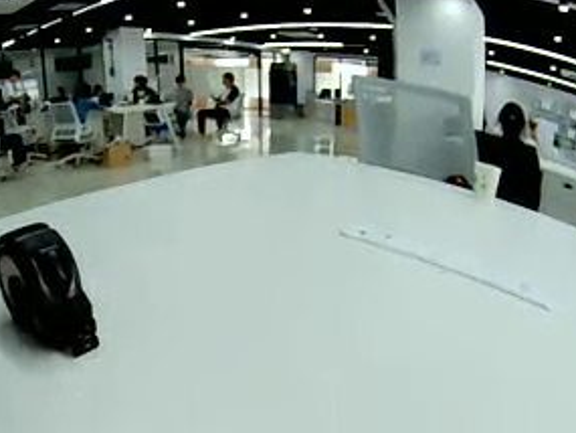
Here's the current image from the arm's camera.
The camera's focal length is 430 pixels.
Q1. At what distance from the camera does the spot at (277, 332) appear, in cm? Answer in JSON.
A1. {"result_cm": 32.8}

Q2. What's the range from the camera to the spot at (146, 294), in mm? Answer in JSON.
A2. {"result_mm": 360}

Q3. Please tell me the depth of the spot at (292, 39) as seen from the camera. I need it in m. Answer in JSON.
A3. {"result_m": 5.576}

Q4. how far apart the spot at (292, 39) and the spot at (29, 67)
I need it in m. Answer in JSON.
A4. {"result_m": 3.504}

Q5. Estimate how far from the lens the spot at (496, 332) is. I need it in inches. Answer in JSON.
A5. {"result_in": 14.6}

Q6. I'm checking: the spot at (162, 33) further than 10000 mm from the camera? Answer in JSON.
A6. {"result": false}

